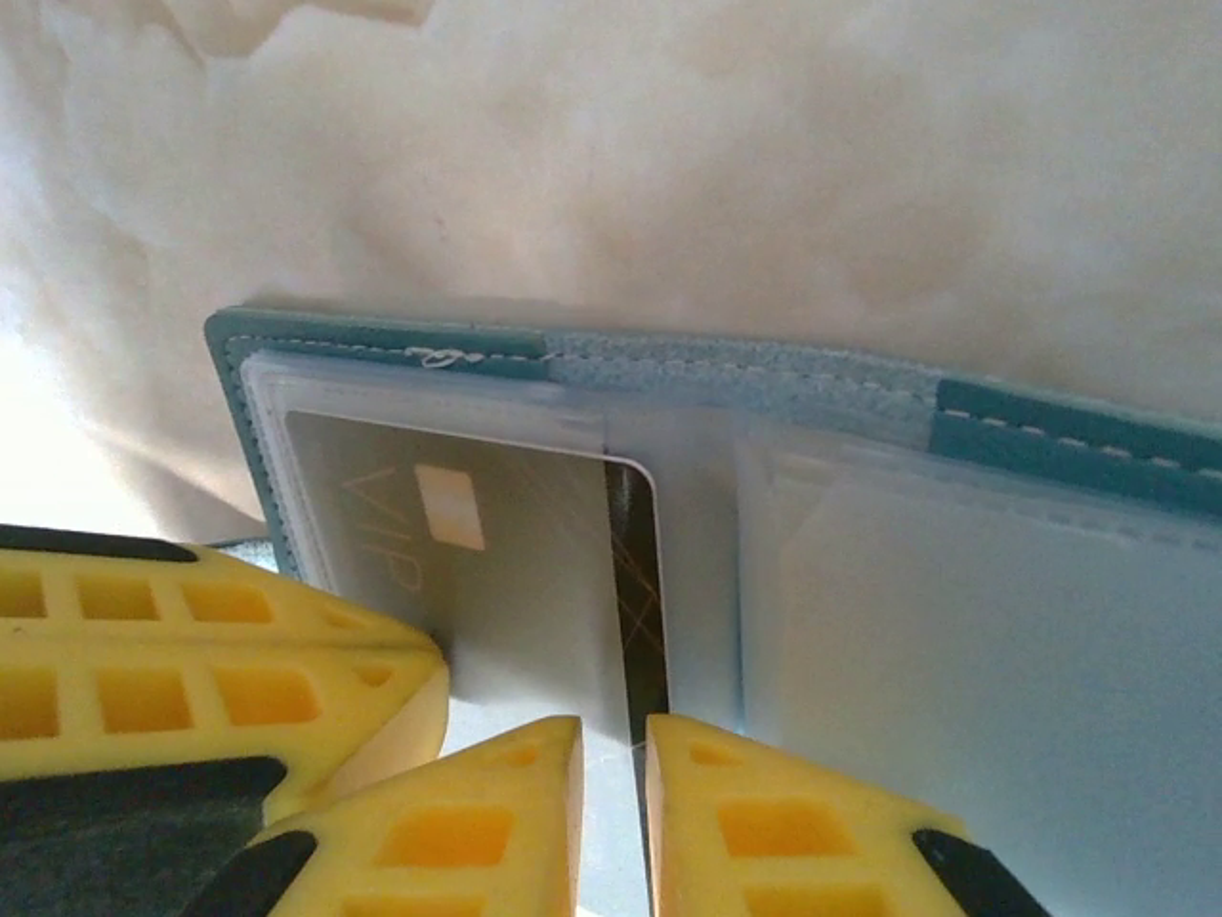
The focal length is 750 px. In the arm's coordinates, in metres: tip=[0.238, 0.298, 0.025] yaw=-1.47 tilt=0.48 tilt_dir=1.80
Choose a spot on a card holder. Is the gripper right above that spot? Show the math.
Card holder: pixel (930, 581)
Where the gripper would land: (641, 710)
Gap right in the picture ≈ 0.030 m
Gap up in the picture ≈ 0.027 m
Picture right, in the arm's axes = (cos(yaw), sin(yaw)) = (cos(-1.47), sin(-1.47)) = (0.101, -0.995)
Picture up, in the arm's axes = (-sin(yaw), cos(yaw)) = (0.995, 0.101)
Move = gap right × picture right + gap up × picture up = 0.030 × (0.101, -0.995) + 0.027 × (0.995, 0.101) = (0.030, -0.027) m
New position = tip + move = (0.238, 0.298) + (0.030, -0.027) = (0.268, 0.271) m
Length of the move = √(0.030² + (-0.027)²) = 0.040 m
Lined up (within 0.02 m)? 0.040 ≥ 0.02, so no
